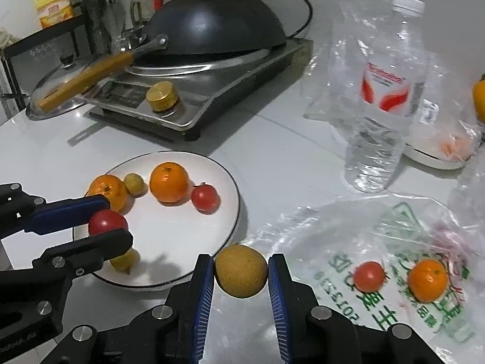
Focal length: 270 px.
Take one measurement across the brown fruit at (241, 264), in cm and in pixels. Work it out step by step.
Physical size ~ 2.5 cm
Opposite edges: (241, 244), (241, 298)
Size in pixels = 298 - 244 = 54 px
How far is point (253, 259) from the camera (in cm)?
11.7
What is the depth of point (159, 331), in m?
0.070
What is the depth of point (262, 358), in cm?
17.7
